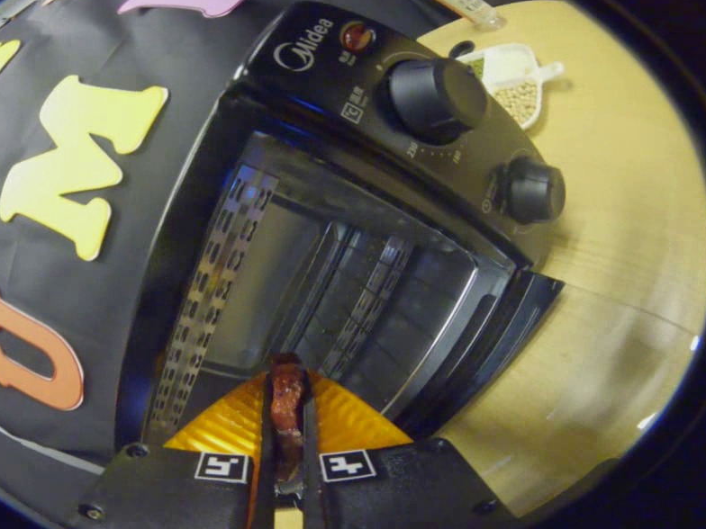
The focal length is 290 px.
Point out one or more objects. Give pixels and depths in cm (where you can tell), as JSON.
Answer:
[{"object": "pale wooden table", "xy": [613, 228]}, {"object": "white spoon", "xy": [519, 85]}, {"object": "black metal toaster oven", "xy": [334, 228], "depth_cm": 30.9}, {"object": "small red indicator lamp", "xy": [357, 36]}]

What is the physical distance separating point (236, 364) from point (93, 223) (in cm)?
36.3

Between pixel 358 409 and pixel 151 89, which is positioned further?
pixel 151 89

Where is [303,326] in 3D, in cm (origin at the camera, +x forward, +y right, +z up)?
(30.0, -5.0, -7.6)

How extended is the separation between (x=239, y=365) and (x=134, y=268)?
263 millimetres

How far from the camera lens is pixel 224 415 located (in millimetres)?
90

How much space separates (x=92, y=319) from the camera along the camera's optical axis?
345 millimetres

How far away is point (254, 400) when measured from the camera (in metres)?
0.11

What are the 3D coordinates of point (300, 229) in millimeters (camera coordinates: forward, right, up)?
(306, -56, 43)

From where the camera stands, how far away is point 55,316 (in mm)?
305

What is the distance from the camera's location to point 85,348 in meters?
0.34

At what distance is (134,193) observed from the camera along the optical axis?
1.172ft

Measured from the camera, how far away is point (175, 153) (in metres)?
0.37

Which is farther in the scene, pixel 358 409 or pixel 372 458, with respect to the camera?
pixel 358 409

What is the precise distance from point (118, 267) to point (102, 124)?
1.006 ft

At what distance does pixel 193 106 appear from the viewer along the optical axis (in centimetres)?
36.7

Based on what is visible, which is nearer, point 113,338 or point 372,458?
point 372,458

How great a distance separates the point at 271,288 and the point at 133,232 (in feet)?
0.92
